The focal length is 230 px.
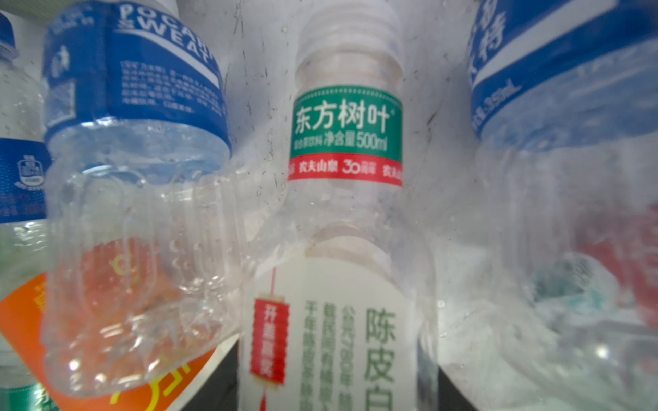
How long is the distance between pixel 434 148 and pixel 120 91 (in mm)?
128

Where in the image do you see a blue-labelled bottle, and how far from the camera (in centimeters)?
[555,78], 6.0 centimeters

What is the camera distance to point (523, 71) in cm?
6.6

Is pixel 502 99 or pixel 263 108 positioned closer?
pixel 502 99

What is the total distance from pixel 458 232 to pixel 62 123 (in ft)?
0.53

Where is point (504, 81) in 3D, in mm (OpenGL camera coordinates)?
(55, 34, -71)

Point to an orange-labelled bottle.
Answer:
(25, 320)

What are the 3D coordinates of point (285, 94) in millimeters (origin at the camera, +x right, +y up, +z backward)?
(-22, 54, -127)

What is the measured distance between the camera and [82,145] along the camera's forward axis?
75 millimetres

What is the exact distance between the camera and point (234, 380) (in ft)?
0.21

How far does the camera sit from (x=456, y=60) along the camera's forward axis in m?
0.11

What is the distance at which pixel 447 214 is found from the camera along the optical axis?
11.9 cm

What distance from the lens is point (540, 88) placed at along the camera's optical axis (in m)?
0.06

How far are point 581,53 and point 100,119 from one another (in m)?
0.13

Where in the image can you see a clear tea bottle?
[347, 135]

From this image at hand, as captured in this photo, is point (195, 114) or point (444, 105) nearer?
point (195, 114)

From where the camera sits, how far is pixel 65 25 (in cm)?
7.4

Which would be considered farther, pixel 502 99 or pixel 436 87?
pixel 436 87

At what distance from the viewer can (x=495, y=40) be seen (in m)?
0.07

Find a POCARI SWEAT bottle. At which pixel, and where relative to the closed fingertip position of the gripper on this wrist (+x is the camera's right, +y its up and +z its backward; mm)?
[135,89], offset (-60, 83, 20)
